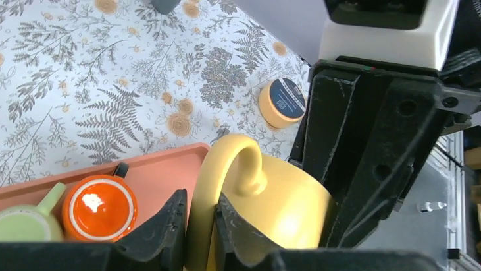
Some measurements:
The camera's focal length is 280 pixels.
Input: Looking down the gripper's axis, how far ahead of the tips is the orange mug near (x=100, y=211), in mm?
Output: 82 mm
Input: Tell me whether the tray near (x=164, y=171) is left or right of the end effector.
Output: left
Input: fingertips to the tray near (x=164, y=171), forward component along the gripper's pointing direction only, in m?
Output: 0.202 m
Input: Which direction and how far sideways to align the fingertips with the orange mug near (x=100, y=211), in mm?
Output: left: 116 mm
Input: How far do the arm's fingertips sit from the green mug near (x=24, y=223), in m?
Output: 0.214 m
